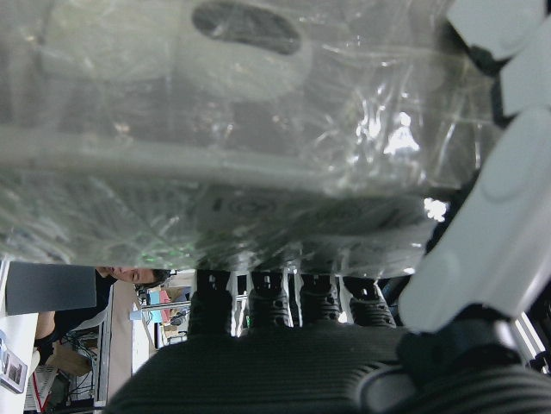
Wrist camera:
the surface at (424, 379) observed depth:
0.087 metres
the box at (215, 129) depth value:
0.096 metres
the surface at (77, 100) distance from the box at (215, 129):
0.033 metres
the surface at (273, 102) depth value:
0.101 metres
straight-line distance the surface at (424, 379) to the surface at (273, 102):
0.074 metres
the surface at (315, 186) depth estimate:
0.097 metres
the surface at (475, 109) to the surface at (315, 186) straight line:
0.047 metres
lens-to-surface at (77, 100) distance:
0.093 metres
